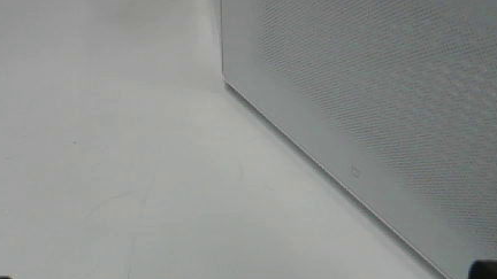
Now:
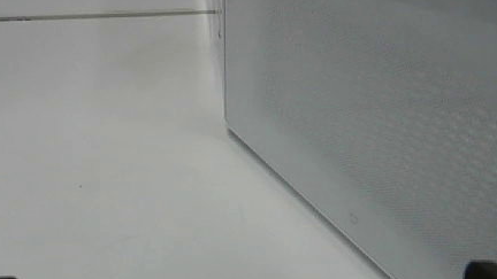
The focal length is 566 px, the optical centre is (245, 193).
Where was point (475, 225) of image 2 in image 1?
[482, 177]
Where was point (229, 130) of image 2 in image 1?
[227, 84]
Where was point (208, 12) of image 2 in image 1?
out of view
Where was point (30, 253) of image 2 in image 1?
[28, 211]
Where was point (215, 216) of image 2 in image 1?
[215, 173]
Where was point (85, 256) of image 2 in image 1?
[84, 214]
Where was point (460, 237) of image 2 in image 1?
[466, 189]
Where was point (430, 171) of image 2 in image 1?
[437, 122]
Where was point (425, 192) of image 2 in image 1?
[430, 144]
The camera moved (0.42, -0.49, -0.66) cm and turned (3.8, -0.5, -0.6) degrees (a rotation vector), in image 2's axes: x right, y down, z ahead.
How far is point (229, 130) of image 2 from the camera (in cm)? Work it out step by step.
In image 1: (227, 84)
Lens distortion: small
Without the rotation = (227, 84) rotated by (-3.8, 0.5, 0.6) degrees = (233, 122)
Parallax in y = 122 − 130 = -8 px, too small to triangulate
Depth by eye ≈ 56.6 cm
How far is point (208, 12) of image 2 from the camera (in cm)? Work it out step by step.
In image 1: out of view, so can't triangulate
Depth by eye ≈ 73.3 cm
